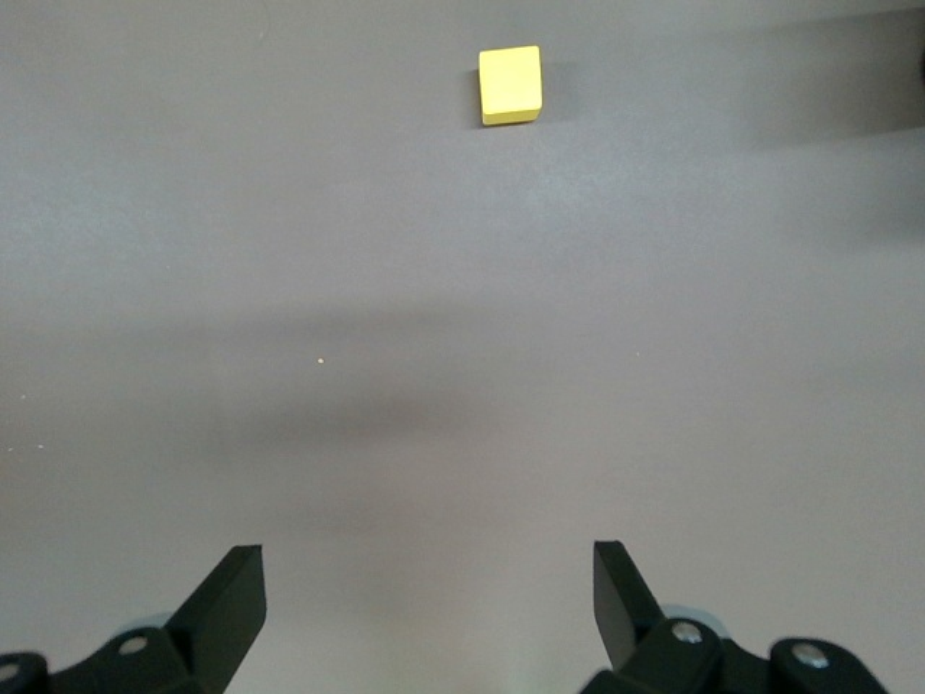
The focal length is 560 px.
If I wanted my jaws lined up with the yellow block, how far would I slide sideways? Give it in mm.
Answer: Right: 49 millimetres
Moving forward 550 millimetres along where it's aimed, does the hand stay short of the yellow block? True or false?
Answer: False
